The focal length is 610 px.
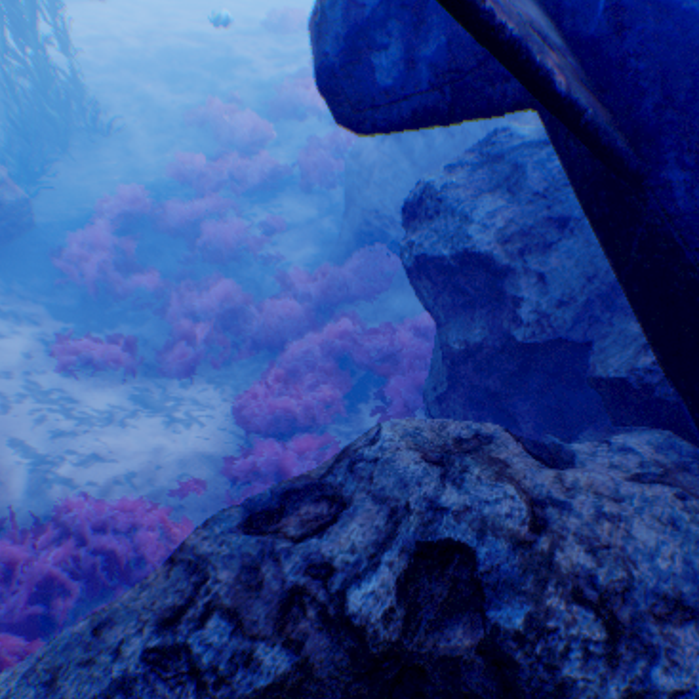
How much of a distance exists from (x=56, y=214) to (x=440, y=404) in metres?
11.4

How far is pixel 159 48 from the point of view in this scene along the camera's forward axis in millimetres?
22631

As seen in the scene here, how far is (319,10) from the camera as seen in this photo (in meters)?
4.57

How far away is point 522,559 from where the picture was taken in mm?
2374

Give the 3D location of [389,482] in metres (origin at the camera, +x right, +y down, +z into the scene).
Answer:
(0.19, 0.62, 2.73)

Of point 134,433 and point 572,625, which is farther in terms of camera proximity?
point 134,433

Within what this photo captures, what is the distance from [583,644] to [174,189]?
15.2 meters

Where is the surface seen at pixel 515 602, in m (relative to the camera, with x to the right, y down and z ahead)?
(0.66, 1.01, 2.24)

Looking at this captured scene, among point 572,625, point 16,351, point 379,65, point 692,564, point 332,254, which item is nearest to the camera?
point 572,625

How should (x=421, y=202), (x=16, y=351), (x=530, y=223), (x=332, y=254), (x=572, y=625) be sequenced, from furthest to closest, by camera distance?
(x=332, y=254), (x=16, y=351), (x=421, y=202), (x=530, y=223), (x=572, y=625)

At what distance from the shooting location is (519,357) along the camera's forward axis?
5.57 m

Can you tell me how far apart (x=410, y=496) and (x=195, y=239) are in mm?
12153

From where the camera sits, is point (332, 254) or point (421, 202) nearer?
point (421, 202)

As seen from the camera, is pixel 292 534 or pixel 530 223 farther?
pixel 530 223

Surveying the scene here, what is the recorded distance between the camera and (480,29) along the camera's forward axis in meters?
2.13

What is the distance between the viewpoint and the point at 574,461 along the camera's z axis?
3.42 m

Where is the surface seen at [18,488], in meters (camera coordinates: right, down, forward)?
(-3.84, 1.72, 7.71)

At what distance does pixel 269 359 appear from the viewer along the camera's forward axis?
11.1 meters

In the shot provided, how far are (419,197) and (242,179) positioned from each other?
10163mm

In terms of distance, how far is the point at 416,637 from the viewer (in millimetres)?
2289

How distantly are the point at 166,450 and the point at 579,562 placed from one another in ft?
23.4

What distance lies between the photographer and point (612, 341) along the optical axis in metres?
4.65

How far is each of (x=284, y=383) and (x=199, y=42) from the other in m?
17.8
